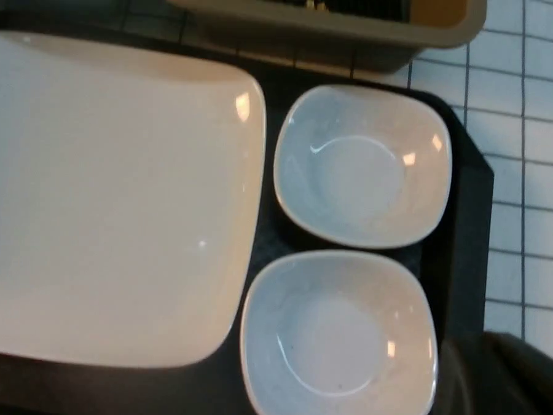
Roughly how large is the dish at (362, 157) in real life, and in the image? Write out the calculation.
Physical span ~ 12.6 cm
Edge pixels: (276, 150), (449, 185)
Span in the image = sqrt((449 - 276)**2 + (185 - 150)**2) = 177 px
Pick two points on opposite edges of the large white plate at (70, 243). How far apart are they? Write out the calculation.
Physical span ~ 23.8 cm
Edge pixels: (47, 359), (101, 44)
Span in the image = sqrt((101 - 47)**2 + (359 - 44)**2) = 320 px
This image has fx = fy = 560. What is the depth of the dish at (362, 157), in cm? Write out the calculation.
Distance = focal length * physical span / span in the image = 560 * 12.6 / 177 = 39.9 cm
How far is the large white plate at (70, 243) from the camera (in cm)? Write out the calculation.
Distance = focal length * physical span / span in the image = 560 * 23.8 / 320 = 41.6 cm
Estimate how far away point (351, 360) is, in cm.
39.0
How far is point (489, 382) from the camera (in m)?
0.090
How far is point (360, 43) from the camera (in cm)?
41.3
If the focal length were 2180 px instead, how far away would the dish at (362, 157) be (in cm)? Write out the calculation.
Distance = focal length * physical span / span in the image = 2180 * 12.6 / 177 = 155.2 cm
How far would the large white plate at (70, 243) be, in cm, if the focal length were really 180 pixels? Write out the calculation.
Distance = focal length * physical span / span in the image = 180 * 23.8 / 320 = 13.4 cm
